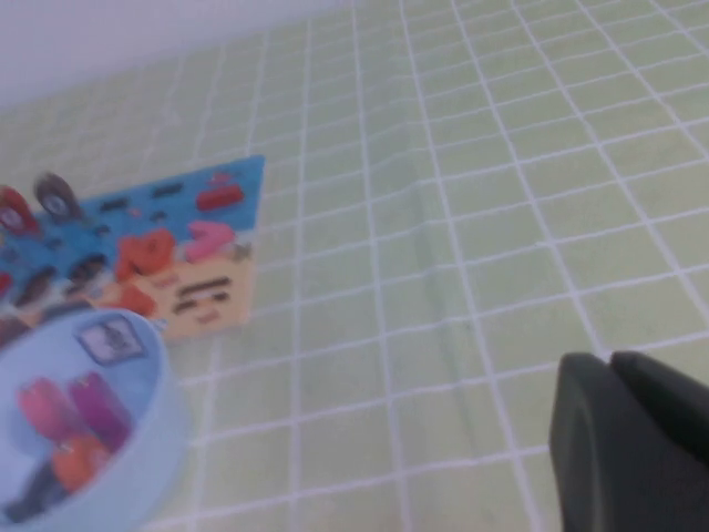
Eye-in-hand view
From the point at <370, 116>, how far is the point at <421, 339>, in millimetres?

242

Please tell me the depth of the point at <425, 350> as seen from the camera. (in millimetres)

320

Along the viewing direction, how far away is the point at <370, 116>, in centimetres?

51.3

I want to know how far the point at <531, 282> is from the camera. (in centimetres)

33.2

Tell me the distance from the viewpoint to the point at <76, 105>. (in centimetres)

72.5

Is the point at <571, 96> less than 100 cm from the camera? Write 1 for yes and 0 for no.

1

